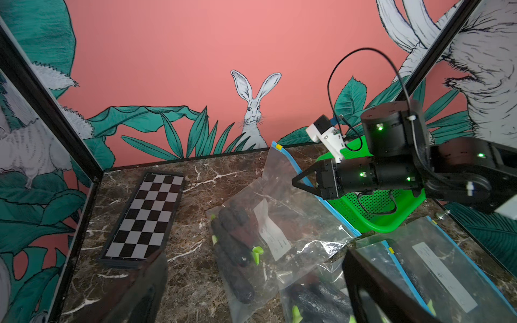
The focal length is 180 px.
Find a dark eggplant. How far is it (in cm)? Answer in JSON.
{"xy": [237, 251], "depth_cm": 45.0}
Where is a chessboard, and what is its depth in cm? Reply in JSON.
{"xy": [139, 236], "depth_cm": 43.9}
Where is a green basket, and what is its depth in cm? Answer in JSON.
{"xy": [354, 217], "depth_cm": 49.3}
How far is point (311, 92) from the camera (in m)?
0.677
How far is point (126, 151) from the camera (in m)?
0.604
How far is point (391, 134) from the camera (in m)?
0.244
